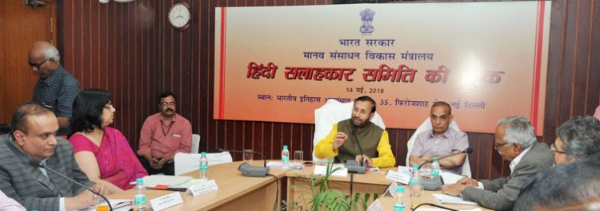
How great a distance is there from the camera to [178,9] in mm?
5723

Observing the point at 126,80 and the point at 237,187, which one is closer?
the point at 237,187

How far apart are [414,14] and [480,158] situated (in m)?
1.55

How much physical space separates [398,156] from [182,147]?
223cm

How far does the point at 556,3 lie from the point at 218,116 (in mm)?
3580

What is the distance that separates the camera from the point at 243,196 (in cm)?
326

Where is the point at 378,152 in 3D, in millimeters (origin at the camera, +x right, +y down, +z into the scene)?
(649, 382, 4246)

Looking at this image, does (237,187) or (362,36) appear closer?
(237,187)

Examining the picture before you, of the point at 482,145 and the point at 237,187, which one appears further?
the point at 482,145

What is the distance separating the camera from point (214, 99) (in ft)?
18.8

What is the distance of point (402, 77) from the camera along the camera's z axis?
5.13m

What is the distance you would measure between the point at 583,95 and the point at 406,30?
1.73 m

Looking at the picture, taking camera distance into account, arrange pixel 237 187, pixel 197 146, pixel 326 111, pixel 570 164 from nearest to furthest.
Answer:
pixel 570 164 < pixel 237 187 < pixel 326 111 < pixel 197 146

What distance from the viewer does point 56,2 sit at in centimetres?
437

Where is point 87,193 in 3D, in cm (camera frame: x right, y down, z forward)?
(-98, 41, 238)

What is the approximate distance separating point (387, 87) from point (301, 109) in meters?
0.94

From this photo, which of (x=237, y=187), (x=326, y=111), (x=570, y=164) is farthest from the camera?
(x=326, y=111)

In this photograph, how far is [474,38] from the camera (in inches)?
192

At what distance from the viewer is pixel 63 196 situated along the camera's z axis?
8.59ft

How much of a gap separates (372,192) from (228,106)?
2.65 meters

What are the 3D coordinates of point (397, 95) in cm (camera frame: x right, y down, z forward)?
(97, -10, 516)

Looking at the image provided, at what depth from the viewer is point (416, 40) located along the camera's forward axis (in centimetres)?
504

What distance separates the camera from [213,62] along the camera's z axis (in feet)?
18.9
